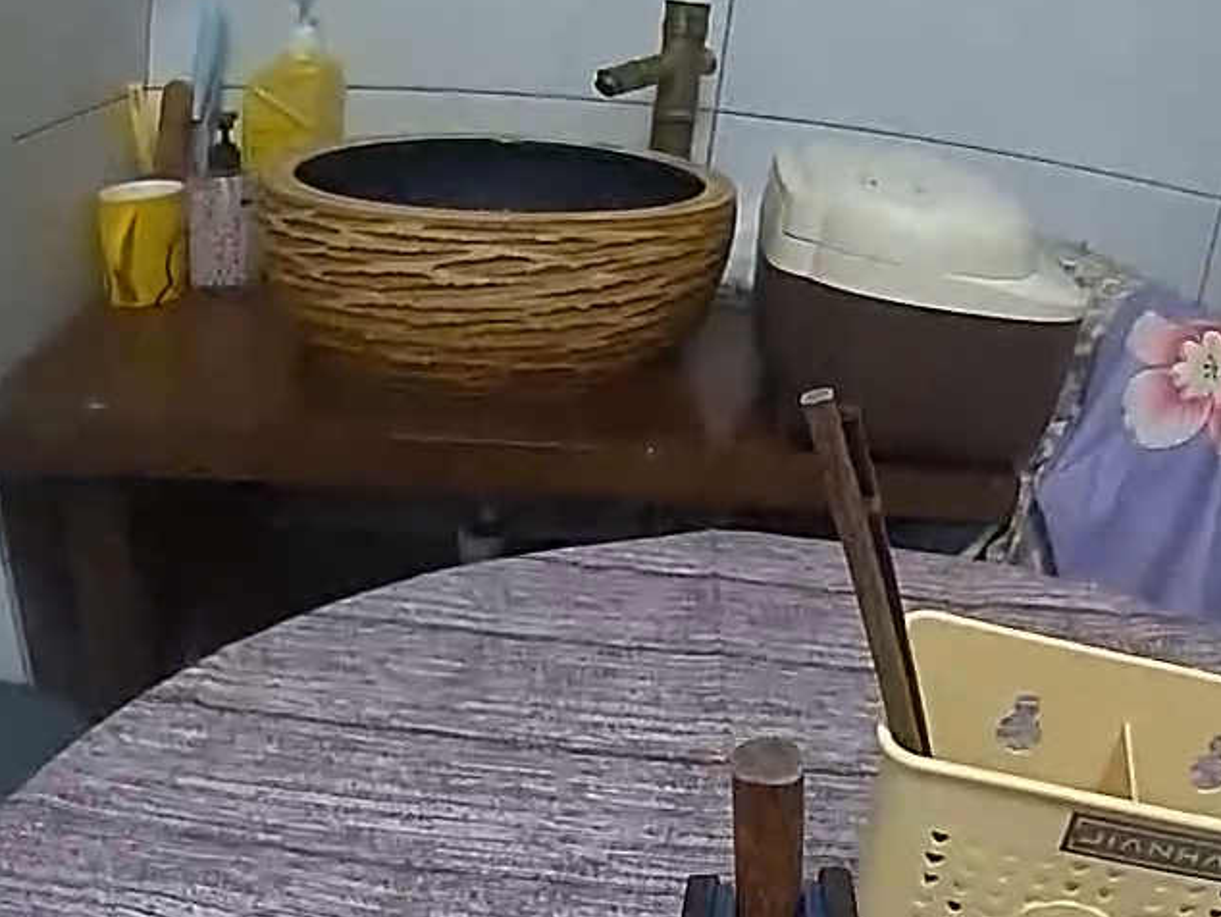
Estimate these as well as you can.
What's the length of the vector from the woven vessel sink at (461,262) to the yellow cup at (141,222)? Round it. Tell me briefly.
Estimated: 41 cm.

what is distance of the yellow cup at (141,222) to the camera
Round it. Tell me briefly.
Around 91 cm.

